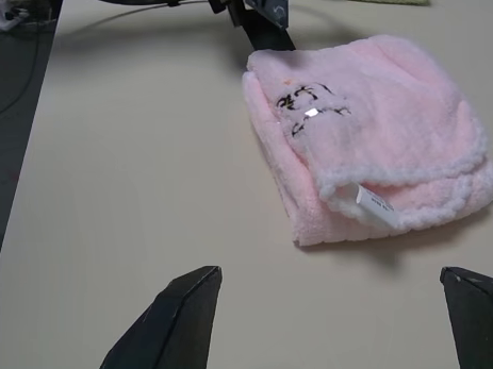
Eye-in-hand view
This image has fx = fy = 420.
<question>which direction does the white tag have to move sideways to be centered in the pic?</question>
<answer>left</answer>
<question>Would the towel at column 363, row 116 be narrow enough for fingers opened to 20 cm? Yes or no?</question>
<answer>yes</answer>
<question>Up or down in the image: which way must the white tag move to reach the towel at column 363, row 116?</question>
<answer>up</answer>
